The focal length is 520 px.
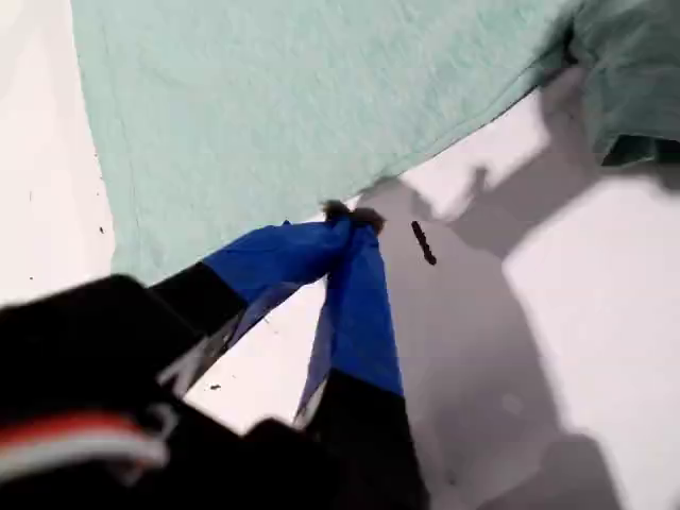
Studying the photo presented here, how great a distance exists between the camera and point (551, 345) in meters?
0.143

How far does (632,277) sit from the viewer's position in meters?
0.129

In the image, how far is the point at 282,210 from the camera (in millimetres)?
205

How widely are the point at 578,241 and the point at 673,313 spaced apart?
1.06 inches

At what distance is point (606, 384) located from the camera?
13.7 centimetres

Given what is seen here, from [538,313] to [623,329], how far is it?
2.1 centimetres

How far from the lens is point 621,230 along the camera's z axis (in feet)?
0.427

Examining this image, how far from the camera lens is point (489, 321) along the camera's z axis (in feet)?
0.502

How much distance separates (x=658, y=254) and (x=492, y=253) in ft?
0.133

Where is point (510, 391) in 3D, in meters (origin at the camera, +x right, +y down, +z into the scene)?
(0.050, 0.039, 0.152)

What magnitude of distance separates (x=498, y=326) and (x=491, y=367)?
0.042 ft

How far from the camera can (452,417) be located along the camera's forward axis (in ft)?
0.544

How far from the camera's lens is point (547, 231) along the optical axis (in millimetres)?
141

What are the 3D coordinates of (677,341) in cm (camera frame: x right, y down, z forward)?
(8.1, 2.0, 12.4)

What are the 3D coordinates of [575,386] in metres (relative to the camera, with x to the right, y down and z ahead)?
(0.064, 0.035, 0.141)

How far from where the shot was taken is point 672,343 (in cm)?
12.5
